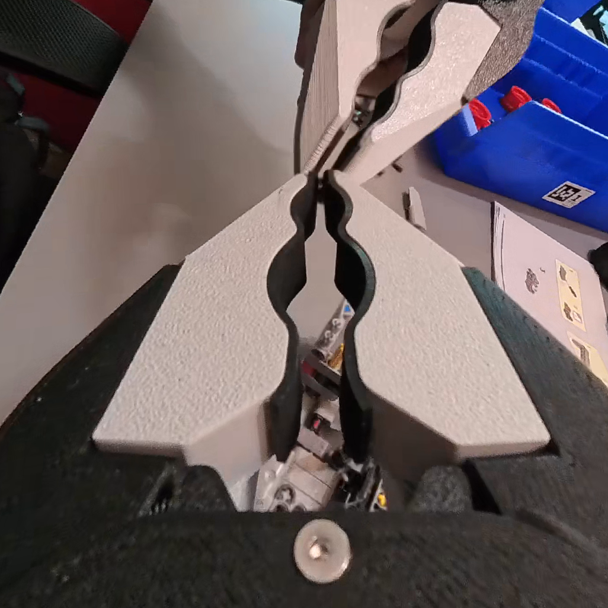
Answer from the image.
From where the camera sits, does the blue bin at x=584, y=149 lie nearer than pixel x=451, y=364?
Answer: No
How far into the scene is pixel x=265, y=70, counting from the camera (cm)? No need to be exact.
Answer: 37cm
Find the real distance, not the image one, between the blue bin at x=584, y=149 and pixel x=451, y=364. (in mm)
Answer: 389mm
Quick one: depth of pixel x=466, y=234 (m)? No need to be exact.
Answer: 0.39m
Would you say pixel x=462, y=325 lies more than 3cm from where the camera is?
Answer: Yes
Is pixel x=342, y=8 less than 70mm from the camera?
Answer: No
